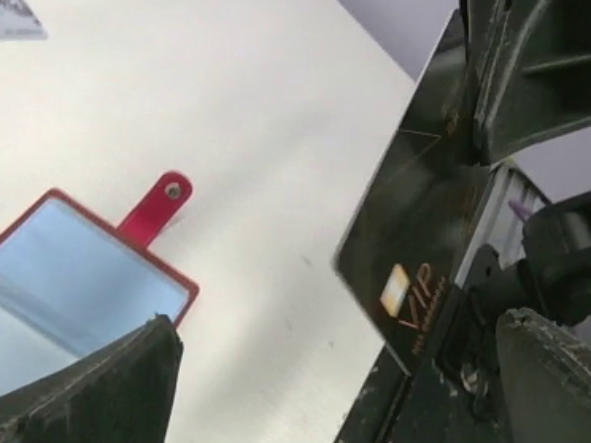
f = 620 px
How far away from the viewer does point (13,92) sit? Tell me briefly. Answer: Around 40 cm.
So how far is the black card seen at (405,246) from point (501,405)? Tell me briefly. Answer: It's about 40 cm.
Need the closer of point (405,439) and the black card seen at (405,246) to the camera. Tell me briefly. Answer: That would be the black card seen at (405,246).
Which sits closer to the camera, point (361,332) or point (278,64), in this frame? Tell me briefly. Answer: That's point (361,332).
Depth to point (347,11), please. Tell me briefly. Answer: The camera is 77 cm from point (347,11).
